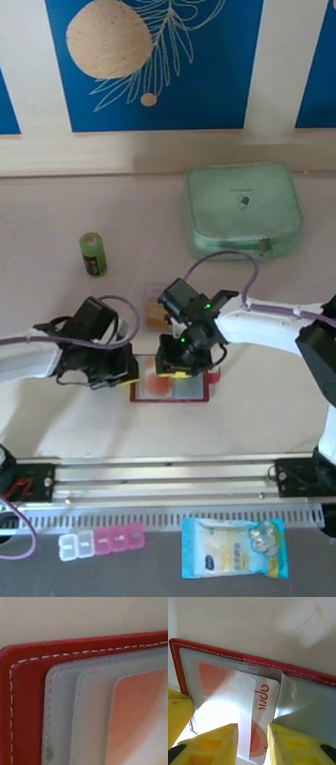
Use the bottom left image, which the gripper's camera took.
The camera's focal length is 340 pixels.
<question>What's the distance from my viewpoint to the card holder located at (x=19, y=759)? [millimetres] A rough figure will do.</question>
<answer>77 millimetres</answer>
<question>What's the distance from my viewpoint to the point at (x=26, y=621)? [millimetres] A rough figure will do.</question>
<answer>75 millimetres</answer>
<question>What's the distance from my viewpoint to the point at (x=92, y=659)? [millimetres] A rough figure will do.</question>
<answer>86 millimetres</answer>
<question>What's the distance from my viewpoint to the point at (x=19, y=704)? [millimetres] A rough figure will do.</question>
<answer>73 millimetres</answer>
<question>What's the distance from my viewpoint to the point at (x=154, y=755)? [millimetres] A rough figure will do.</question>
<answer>113 millimetres</answer>
